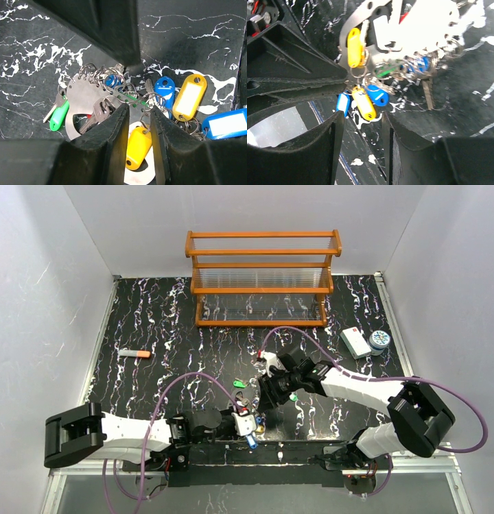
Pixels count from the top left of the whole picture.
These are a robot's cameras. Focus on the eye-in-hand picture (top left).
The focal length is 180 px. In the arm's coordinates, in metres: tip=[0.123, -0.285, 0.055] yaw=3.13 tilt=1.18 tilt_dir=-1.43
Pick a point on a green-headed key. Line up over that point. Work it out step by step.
Green-headed key: pixel (58, 114)
Spot straight below the gripper: (155, 113)
Offset right in the image ≈ -0.125 m
Offset up in the image ≈ 0.005 m
Image right, in the arm's axes = (cos(yaw), sin(yaw)) = (cos(3.13), sin(3.13)) = (-1.000, 0.012)
Image up, in the arm's axes = (-sin(yaw), cos(yaw)) = (-0.012, -1.000)
Move = offset right × image right + offset up × image up = -0.125 × (-1.000, 0.012) + 0.005 × (-0.012, -1.000) = (0.125, -0.007) m
New position = tip + move = (0.123, -0.285) + (0.125, -0.007) = (0.248, -0.292) m
Length of the move = √(0.125² + (-0.007)²) = 0.125 m
Lined up before the move (within 0.02 m)? 0.125 ≥ 0.02, so no
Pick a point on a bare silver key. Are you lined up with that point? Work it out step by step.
Bare silver key: pixel (97, 113)
Spot straight below the gripper: (155, 113)
Offset right in the image ≈ -0.061 m
Offset up in the image ≈ 0.001 m
Image right, in the arm's axes = (cos(yaw), sin(yaw)) = (cos(3.13), sin(3.13)) = (-1.000, 0.012)
Image up, in the arm's axes = (-sin(yaw), cos(yaw)) = (-0.012, -1.000)
Move = offset right × image right + offset up × image up = -0.061 × (-1.000, 0.012) + 0.001 × (-0.012, -1.000) = (0.061, -0.002) m
New position = tip + move = (0.123, -0.285) + (0.061, -0.002) = (0.184, -0.287) m
Length of the move = √(0.061² + (-0.002)²) = 0.061 m
Lined up (within 0.02 m)? 0.061 ≥ 0.02, so no
